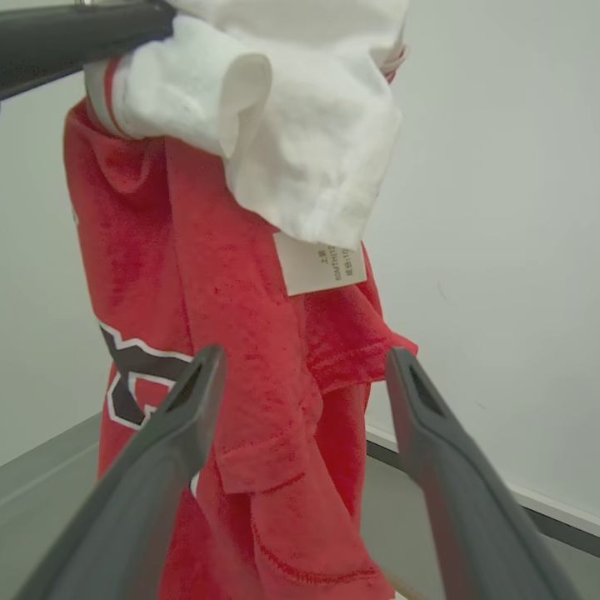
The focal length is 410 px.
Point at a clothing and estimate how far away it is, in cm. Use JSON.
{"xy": [258, 86], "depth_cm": 12.2}
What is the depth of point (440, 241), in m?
0.553
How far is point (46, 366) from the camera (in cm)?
70.7
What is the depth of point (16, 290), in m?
0.643
